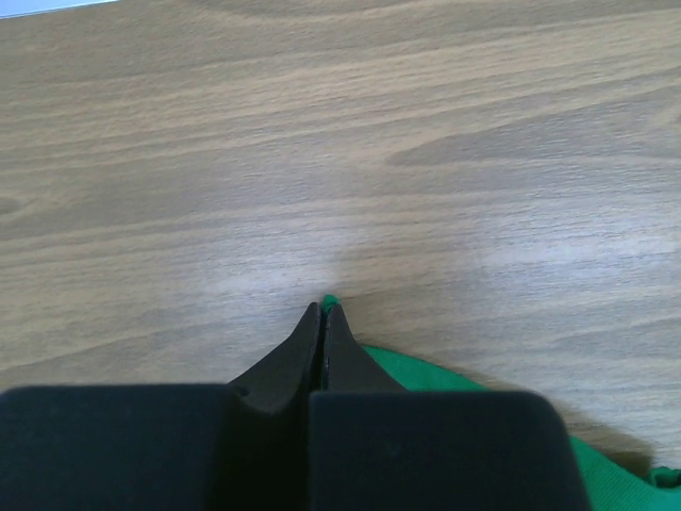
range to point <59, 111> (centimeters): 15.4
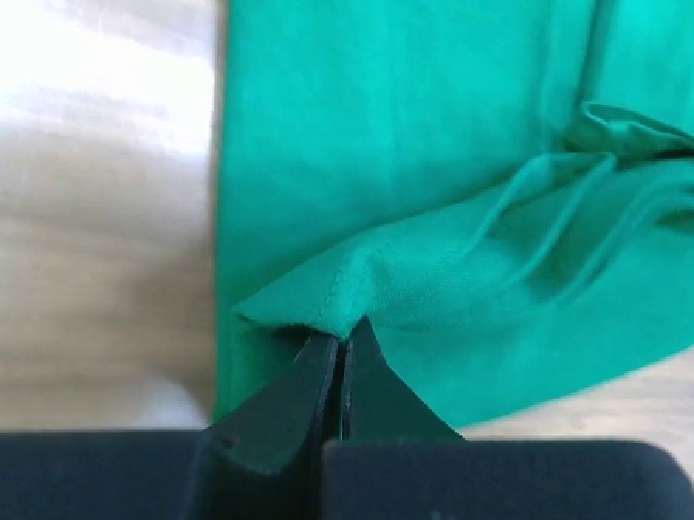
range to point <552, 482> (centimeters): 3.2
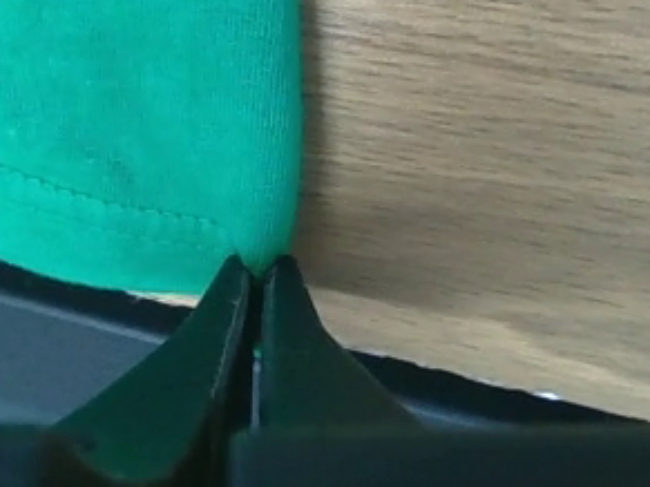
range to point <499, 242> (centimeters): 13.6
